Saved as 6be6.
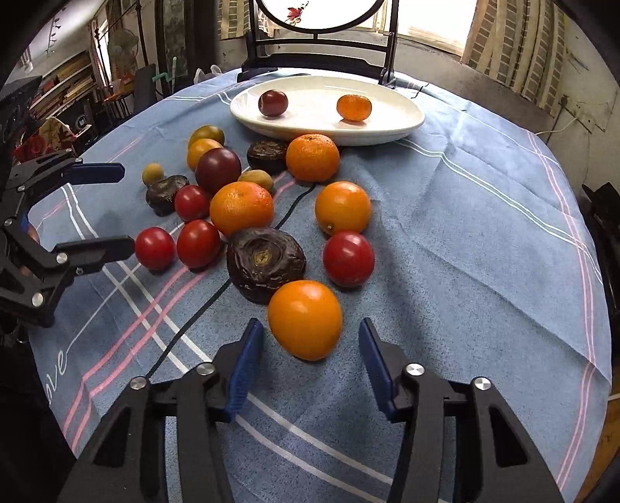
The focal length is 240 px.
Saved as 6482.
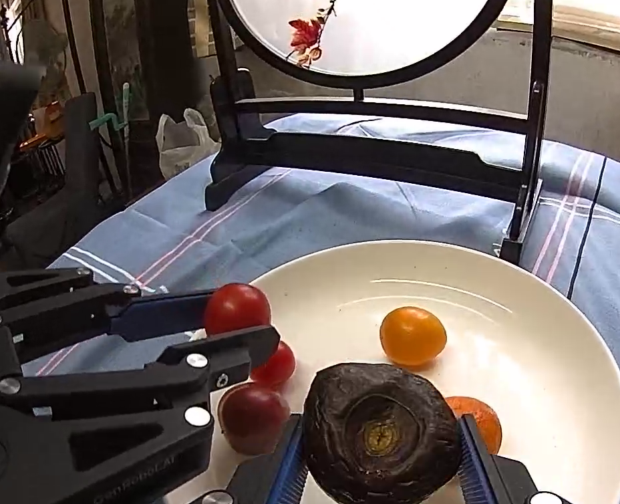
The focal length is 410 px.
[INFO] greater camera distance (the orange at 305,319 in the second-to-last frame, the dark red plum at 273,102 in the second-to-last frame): The dark red plum.
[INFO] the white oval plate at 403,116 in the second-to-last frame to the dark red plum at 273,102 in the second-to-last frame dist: 17.5cm.
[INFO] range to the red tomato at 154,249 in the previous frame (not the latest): 13.1cm.
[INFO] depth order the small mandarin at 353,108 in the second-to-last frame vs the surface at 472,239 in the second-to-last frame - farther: The small mandarin at 353,108 in the second-to-last frame.
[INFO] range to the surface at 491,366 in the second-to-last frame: 10.6cm.
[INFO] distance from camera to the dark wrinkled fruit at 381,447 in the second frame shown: 9.7cm.
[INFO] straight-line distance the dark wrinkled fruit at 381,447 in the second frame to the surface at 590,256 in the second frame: 30.9cm.
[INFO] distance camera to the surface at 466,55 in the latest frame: 91.7cm.
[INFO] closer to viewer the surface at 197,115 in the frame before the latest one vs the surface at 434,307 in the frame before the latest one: The surface at 434,307 in the frame before the latest one.
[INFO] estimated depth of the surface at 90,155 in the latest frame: 176.1cm.
